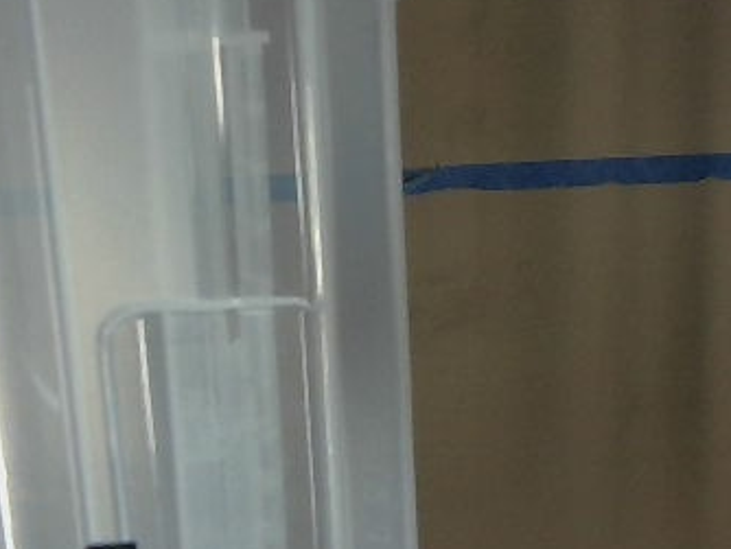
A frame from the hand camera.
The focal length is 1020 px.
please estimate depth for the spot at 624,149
35.5 cm from the camera.
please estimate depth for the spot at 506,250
36.6 cm from the camera.
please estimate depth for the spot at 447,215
36.2 cm from the camera.
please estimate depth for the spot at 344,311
19.6 cm from the camera.
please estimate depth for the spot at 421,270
36.9 cm from the camera.
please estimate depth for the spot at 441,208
36.2 cm from the camera.
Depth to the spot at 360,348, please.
Close to 19.8 cm.
